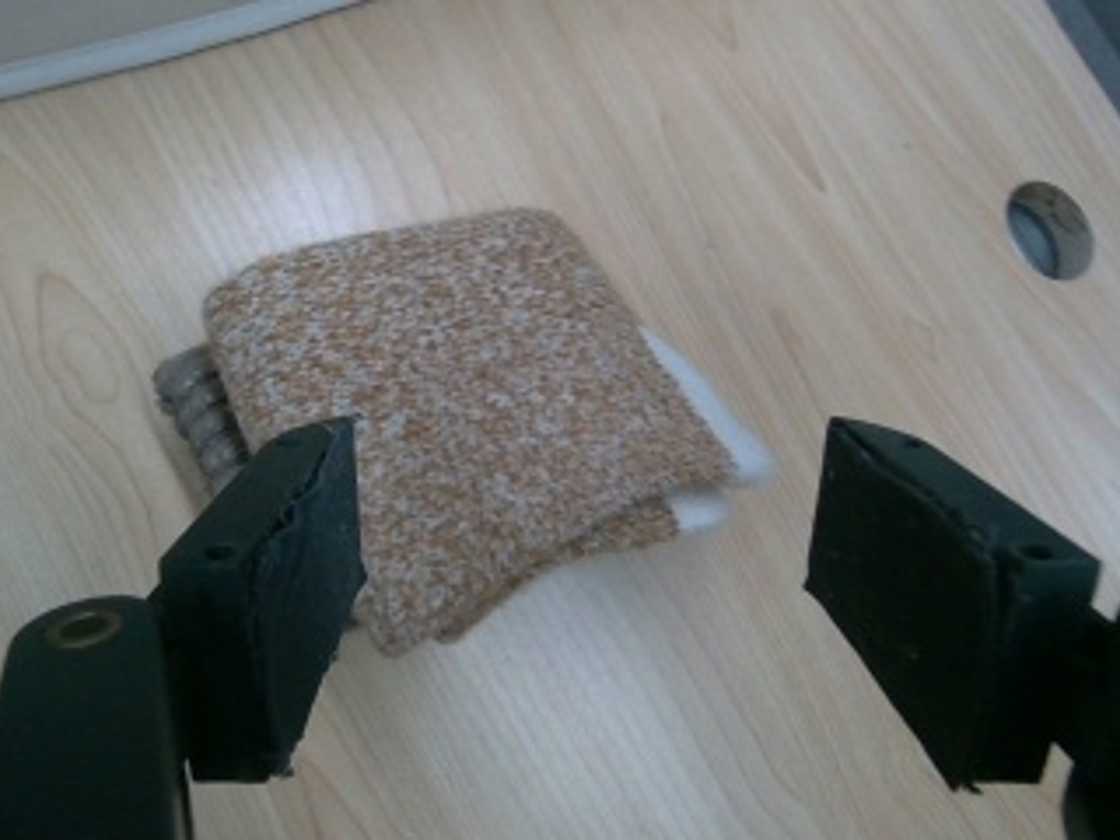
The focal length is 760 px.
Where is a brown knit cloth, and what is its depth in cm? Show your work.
Location: (449, 327)
Opposite edges: (355, 238), (557, 557)
Span in pixels = sqrt((557 - 355)^2 + (557 - 238)^2) = 378 px
Real span: about 8.9 cm
Depth = focal length * real span / span in pixels = 760 * 8.9 / 378 = 17.9 cm
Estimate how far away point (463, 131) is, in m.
0.276
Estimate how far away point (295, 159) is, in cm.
25.7
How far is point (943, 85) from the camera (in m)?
0.342
